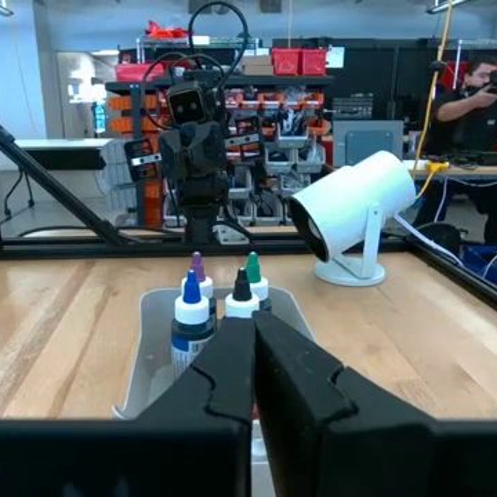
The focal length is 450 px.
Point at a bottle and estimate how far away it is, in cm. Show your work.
Pixel: (192, 323)
Opposite edges: (171, 324), (211, 324)
Span in pixels = 211 - 171 = 40 px
Physical span ≈ 3.2 cm
Depth = focal length * physical span / span in pixels = 450 * 3.2 / 40 = 36.0 cm
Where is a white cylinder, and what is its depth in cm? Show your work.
Pixel: (338, 198)
Opposite edges: (311, 228), (407, 171)
Span in pixels = sqrt((407 - 311)^2 + (228 - 171)^2) = 112 px
Physical span ≈ 15.2 cm
Depth = focal length * physical span / span in pixels = 450 * 15.2 / 112 = 61.1 cm
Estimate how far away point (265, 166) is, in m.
2.323
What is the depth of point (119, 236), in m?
0.767
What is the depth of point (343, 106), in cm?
395.8
